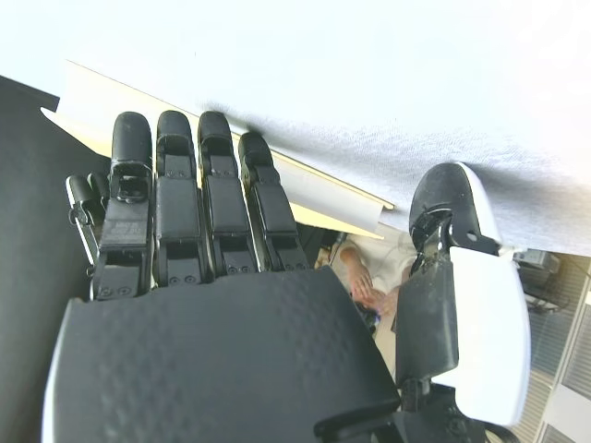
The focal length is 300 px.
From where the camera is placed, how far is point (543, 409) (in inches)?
52.83

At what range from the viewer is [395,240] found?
127.3cm
